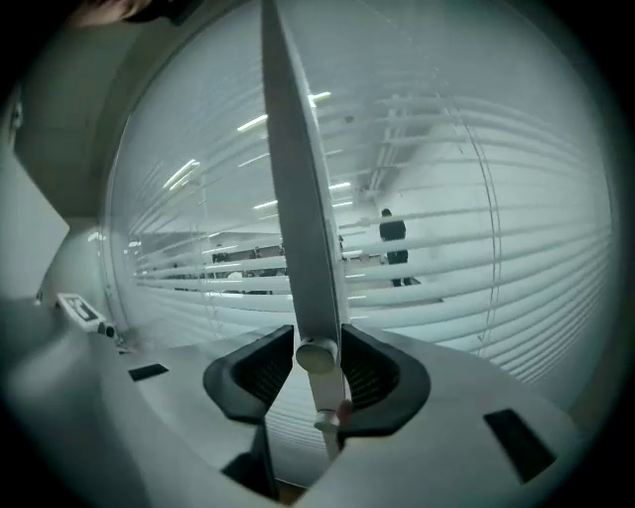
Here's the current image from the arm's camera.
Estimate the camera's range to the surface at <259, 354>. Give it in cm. It's about 6.6 cm away.
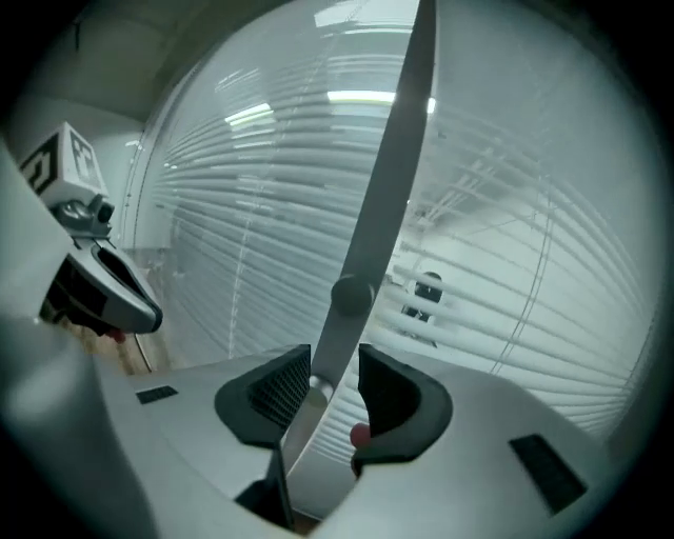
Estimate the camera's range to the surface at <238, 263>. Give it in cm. It's about 23.4 cm away.
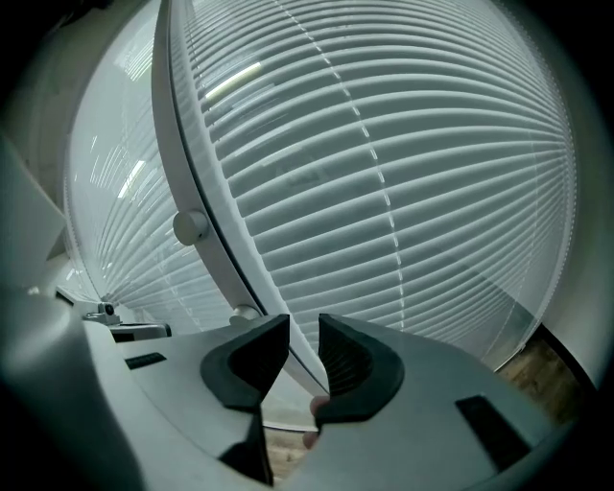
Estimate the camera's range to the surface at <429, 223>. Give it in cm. It's about 14.3 cm away.
